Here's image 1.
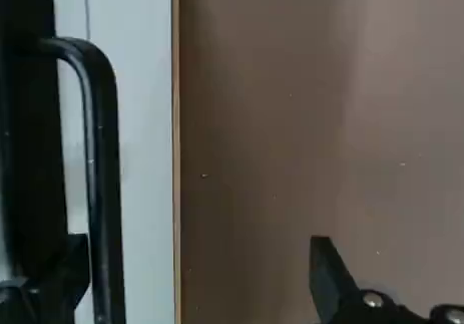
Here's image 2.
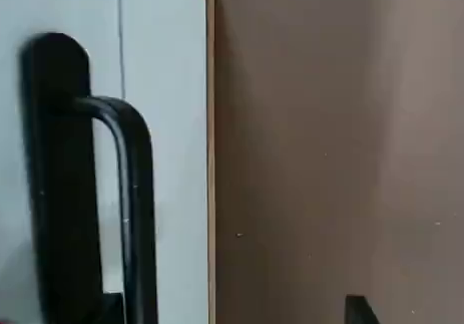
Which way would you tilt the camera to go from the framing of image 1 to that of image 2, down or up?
up
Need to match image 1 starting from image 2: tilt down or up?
down
